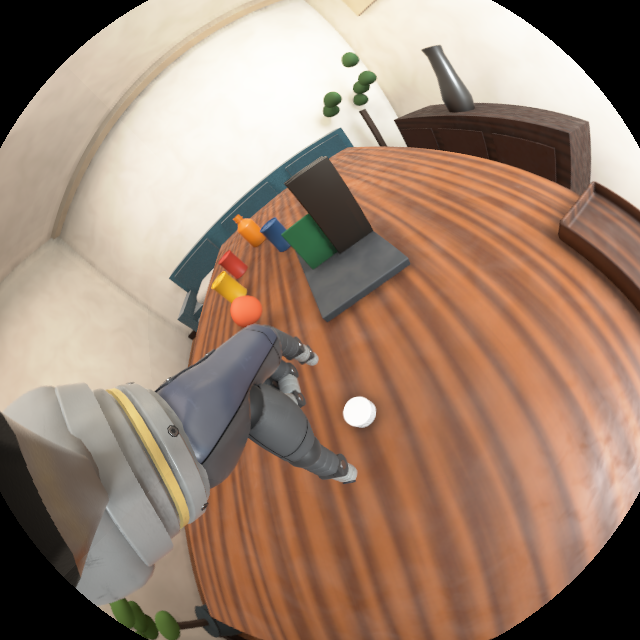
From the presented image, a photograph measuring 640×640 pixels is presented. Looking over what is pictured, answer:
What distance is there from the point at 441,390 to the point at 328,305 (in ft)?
0.680

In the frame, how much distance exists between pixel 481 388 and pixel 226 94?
2.595 m

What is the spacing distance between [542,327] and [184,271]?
7.989 feet

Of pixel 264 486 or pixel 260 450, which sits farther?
pixel 260 450

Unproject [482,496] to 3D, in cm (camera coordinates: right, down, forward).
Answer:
(14.6, 15.9, 11.1)

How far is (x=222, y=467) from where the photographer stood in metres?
0.061

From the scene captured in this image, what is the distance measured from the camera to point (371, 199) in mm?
483

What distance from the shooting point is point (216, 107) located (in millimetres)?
1189

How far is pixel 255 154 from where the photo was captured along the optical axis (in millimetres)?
1652

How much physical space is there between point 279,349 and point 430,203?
1.356 feet

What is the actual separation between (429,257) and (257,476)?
0.414m

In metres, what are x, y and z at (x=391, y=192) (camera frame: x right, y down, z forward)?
(0.174, -0.311, 0.452)

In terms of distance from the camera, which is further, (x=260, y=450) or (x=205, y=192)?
(x=205, y=192)

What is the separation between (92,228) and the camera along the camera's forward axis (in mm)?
1407

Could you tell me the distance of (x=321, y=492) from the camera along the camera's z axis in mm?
199

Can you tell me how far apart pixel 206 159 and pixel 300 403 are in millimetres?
2399

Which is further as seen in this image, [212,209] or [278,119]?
[212,209]

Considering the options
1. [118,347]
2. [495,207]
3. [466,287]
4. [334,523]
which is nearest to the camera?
[334,523]

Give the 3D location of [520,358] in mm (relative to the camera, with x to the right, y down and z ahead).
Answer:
(205, 39, 155)

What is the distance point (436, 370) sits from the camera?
209 millimetres

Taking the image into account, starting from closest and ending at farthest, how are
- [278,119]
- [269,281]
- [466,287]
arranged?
1. [466,287]
2. [269,281]
3. [278,119]

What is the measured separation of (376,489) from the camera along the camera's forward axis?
0.173 meters

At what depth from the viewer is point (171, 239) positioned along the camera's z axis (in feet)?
6.374
